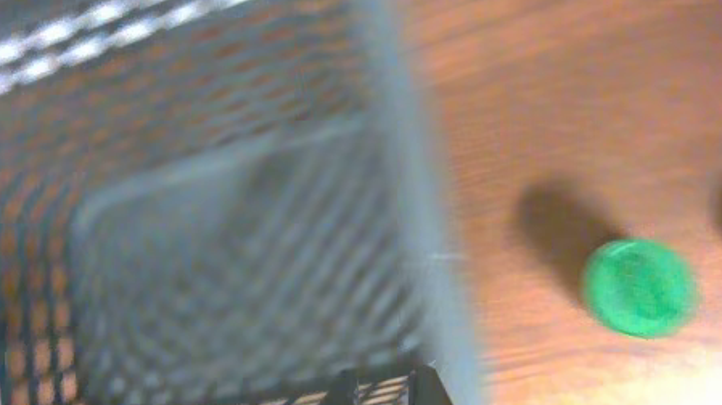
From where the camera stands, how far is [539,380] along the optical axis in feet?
1.379

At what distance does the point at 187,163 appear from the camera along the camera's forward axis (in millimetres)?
511

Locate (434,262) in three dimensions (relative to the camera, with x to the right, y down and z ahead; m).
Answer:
(0.026, 0.021, 0.181)

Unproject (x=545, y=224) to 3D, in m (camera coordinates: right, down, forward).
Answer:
(0.158, 0.019, 0.436)

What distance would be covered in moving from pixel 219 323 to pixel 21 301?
0.179 metres

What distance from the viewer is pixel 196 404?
0.483 meters

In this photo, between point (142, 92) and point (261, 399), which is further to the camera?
point (261, 399)

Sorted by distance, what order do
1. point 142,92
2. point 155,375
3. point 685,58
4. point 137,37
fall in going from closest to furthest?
1. point 137,37
2. point 142,92
3. point 685,58
4. point 155,375

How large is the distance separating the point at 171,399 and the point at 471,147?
36.0 cm

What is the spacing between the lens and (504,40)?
47.0 centimetres

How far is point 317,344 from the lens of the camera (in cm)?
45.8

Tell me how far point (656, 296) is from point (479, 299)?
0.148m

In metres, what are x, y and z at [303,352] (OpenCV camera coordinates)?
(-0.050, 0.132, 0.461)

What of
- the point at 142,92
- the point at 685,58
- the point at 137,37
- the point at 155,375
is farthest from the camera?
the point at 155,375

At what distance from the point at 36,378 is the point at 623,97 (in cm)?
57.9

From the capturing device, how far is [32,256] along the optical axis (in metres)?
0.503

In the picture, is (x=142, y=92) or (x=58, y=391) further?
(x=58, y=391)

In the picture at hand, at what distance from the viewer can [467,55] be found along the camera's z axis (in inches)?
18.84

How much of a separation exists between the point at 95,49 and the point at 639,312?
386mm

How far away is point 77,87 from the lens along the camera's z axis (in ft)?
1.208

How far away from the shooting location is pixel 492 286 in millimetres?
442

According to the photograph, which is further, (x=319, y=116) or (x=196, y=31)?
(x=319, y=116)

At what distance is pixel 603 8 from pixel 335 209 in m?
0.298
